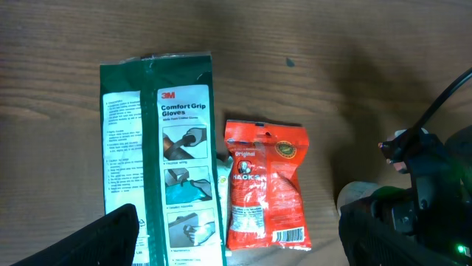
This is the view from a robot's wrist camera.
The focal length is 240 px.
> Judging by the picture, is the gripper right of the red snack bag seen at (268, 146) or left of it?
Options: left | right
left
> Horizontally in the photo, is the path from the green packet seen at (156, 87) to the red snack bag seen at (268, 146) to the right or to the left?
Options: left | right
right
> Would 0.1 m of travel straight ahead put the fingertips further forward than the green packet?
Options: Yes | No
No
> Moving the red snack bag seen at (268, 146) toward the green packet: up or down, as seen in the picture?
Options: up | down
up
